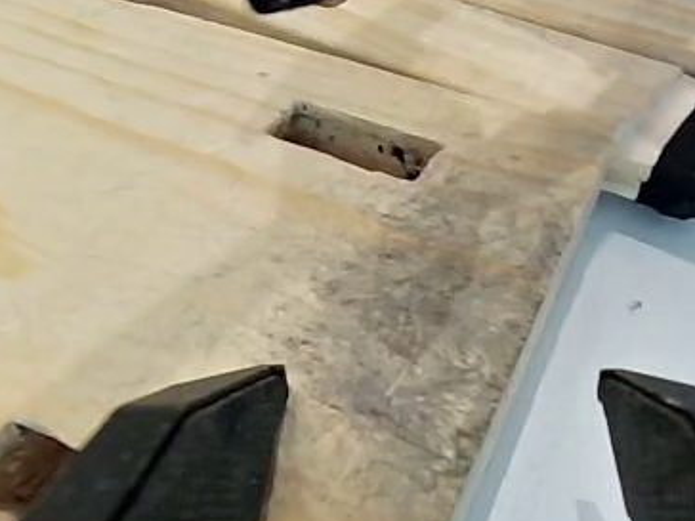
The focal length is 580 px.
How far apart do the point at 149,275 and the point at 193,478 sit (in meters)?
0.054

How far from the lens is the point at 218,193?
12.8 centimetres

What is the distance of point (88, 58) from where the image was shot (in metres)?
0.161

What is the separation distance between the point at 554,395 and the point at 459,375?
3.7 cm

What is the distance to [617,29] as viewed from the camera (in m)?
0.163

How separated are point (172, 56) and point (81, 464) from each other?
0.388 ft

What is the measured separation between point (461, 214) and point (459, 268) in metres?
0.014

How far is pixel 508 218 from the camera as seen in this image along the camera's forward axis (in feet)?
0.382

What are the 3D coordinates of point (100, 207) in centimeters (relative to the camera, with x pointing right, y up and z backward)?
(-4.9, 1.0, -12.9)

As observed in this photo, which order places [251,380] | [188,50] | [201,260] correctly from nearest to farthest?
1. [251,380]
2. [201,260]
3. [188,50]

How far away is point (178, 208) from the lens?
0.127 metres

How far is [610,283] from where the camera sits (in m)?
0.138

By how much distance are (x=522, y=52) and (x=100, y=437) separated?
0.138 metres

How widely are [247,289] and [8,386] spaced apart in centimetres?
4.1

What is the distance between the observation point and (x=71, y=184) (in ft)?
0.439

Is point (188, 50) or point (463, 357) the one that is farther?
point (188, 50)

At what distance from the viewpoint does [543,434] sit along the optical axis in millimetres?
114

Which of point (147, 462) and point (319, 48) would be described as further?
point (319, 48)

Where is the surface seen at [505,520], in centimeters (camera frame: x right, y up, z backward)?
(3.0, -5.0, -10.3)

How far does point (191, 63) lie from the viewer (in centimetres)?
15.6

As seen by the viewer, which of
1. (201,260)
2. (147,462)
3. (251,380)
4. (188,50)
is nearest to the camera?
(147,462)

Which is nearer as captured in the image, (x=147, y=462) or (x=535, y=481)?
(x=147, y=462)

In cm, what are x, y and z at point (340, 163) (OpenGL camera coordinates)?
(-0.1, 2.1, -13.1)
